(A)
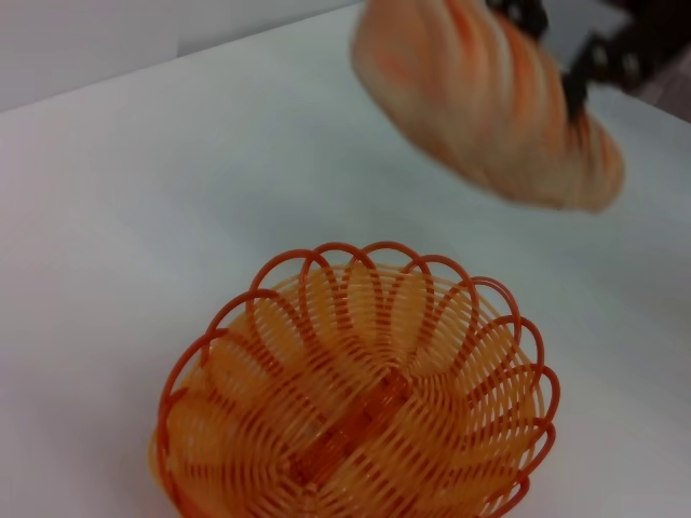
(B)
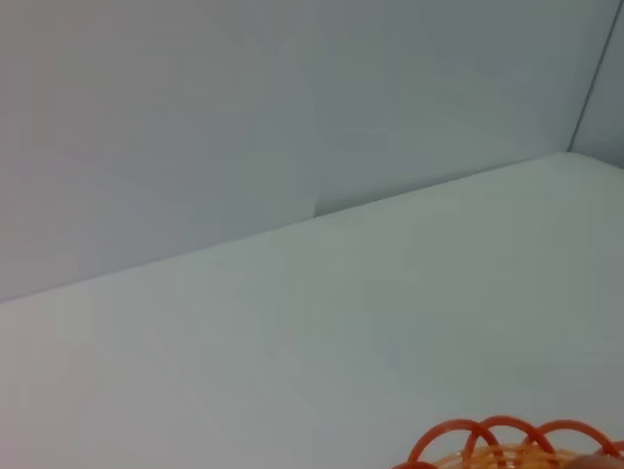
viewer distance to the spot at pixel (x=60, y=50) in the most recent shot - 414 millimetres
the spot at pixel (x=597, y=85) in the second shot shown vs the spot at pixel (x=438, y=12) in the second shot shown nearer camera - The spot at pixel (x=438, y=12) in the second shot shown
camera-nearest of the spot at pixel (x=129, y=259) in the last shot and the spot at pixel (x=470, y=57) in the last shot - The spot at pixel (x=129, y=259) in the last shot
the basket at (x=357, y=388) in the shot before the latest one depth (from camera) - 292 millimetres
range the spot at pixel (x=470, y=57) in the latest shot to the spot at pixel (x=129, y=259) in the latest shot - 307 millimetres
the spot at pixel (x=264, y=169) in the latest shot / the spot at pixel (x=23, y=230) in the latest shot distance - 160 millimetres
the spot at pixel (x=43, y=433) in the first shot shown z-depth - 252 millimetres
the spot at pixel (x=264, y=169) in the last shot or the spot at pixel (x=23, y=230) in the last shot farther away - The spot at pixel (x=264, y=169) in the last shot
